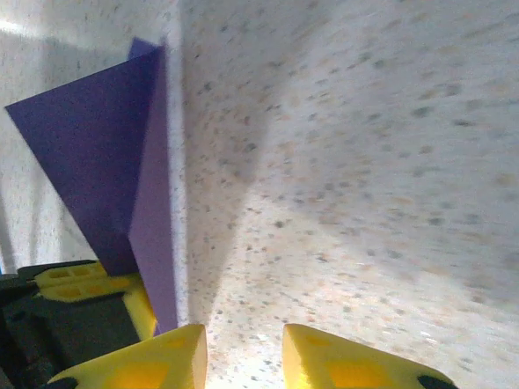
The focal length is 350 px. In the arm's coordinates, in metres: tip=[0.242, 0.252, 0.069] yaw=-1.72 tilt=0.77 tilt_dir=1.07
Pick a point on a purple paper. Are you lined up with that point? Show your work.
Purple paper: pixel (93, 131)
Spot straight below the gripper: (345, 275)
Gap right in the image ≈ -0.105 m
Gap up in the image ≈ 0.057 m
Image right, in the arm's axes = (cos(yaw), sin(yaw)) = (cos(-1.72), sin(-1.72)) = (-0.149, -0.989)
Image up, in the arm's axes = (-sin(yaw), cos(yaw)) = (0.989, -0.149)
Move = gap right × image right + gap up × image up = -0.105 × (-0.149, -0.989) + 0.057 × (0.989, -0.149) = (0.072, 0.095) m
New position = tip + move = (0.242, 0.252) + (0.072, 0.095) = (0.314, 0.347) m
Distance to move = √(0.072² + 0.095²) = 0.119 m
Lined up (within 0.02 m)? 0.119 ≥ 0.02, so no
